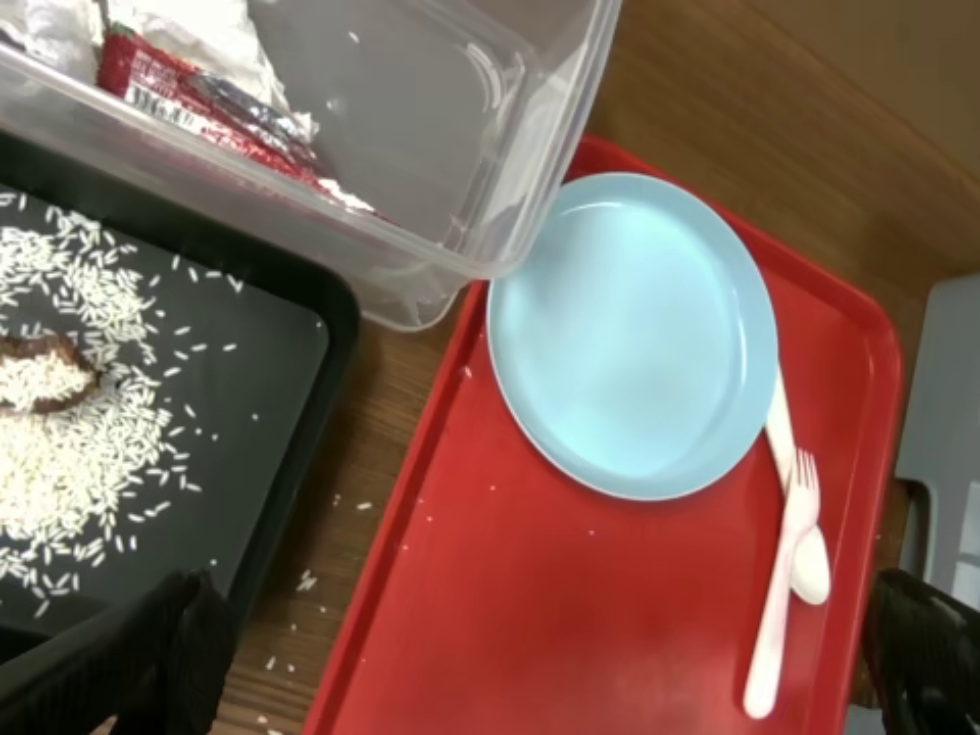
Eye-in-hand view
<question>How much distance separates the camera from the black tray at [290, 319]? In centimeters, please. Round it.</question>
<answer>32 cm.</answer>
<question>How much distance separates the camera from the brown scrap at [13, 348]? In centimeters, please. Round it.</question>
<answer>25 cm.</answer>
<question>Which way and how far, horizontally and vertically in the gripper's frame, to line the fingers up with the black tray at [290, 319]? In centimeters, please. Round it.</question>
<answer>Left: 12 cm, then down: 5 cm.</answer>
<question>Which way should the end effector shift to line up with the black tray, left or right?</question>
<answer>Left.</answer>
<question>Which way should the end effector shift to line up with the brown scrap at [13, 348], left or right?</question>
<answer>Left.</answer>
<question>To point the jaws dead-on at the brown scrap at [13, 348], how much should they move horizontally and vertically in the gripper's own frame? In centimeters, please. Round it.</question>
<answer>Left: 20 cm, then down: 3 cm.</answer>
